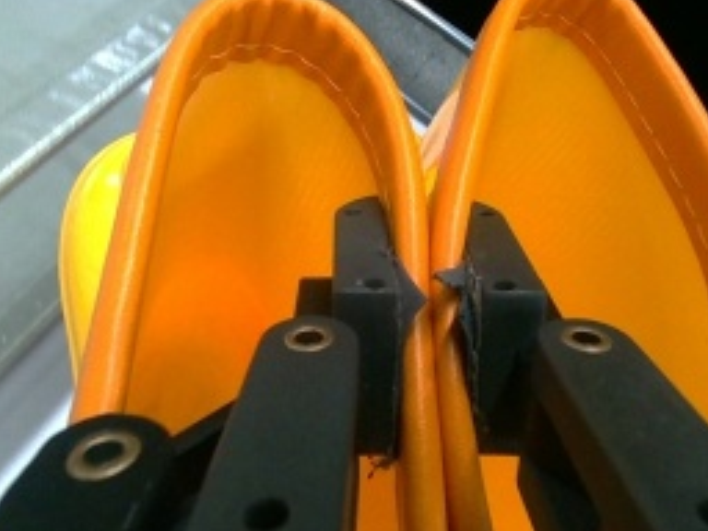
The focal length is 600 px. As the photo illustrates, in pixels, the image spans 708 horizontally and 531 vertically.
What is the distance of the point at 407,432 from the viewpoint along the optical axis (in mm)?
86

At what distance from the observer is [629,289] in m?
0.189

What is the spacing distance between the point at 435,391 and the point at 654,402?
33mm

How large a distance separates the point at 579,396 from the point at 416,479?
0.094 ft

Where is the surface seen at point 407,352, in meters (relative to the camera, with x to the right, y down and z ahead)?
(0.008, 0.013, 0.089)

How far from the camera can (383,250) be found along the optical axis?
97 millimetres

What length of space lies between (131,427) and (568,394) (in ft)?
0.156

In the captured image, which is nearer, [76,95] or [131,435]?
[131,435]

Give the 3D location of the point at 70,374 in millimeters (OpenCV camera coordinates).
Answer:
(-188, 72, 406)

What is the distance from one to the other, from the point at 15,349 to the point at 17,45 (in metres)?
0.205

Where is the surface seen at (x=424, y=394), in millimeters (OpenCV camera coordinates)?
(10, 19, 87)

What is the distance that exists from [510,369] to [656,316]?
0.123 m

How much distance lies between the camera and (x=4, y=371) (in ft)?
1.284

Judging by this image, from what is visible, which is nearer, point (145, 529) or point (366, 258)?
point (145, 529)

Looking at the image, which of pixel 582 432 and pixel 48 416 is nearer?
pixel 582 432

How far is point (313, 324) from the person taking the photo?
0.080 m

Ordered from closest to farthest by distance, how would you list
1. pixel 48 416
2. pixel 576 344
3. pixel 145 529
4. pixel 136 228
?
pixel 145 529
pixel 576 344
pixel 136 228
pixel 48 416

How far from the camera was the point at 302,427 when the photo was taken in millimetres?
62

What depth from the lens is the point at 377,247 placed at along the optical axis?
0.098 metres

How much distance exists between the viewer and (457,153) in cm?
11.1

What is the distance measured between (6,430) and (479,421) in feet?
1.261

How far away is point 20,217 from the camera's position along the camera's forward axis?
1.417 feet

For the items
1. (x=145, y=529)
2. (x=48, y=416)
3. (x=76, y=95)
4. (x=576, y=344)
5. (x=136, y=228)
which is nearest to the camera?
(x=145, y=529)
